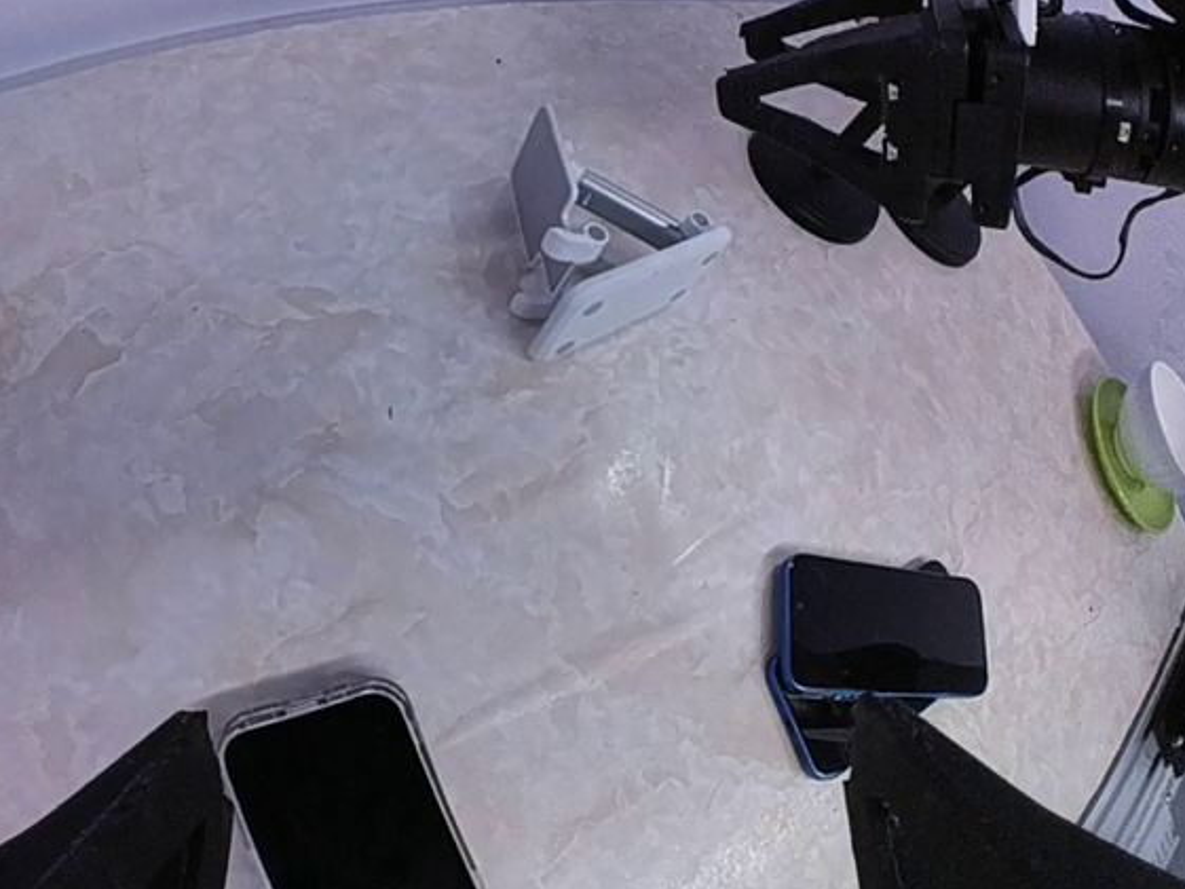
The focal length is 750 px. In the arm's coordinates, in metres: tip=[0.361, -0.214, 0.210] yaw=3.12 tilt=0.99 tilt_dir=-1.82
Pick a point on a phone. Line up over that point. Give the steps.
Phone: at (328, 776)
Where the gripper would land: (377, 758)
Gap right in the image ≈ -0.018 m
Gap up in the image ≈ -0.007 m
Image right, in the arm's axes = (cos(yaw), sin(yaw)) = (cos(3.12), sin(3.12)) = (-1.000, 0.022)
Image up, in the arm's axes = (-sin(yaw), cos(yaw)) = (-0.022, -1.000)
Move = gap right × image right + gap up × image up = -0.018 × (-1.000, 0.022) + (-0.007) × (-0.022, -1.000) = (0.018, 0.007) m
Target = tip + move = (0.361, -0.214) + (0.018, 0.007) = (0.379, -0.207) m
Distance to move = √(0.018² + 0.007²) = 0.019 m
Lined up before the move (within 0.02 m)? 0.019 < 0.02, so yes
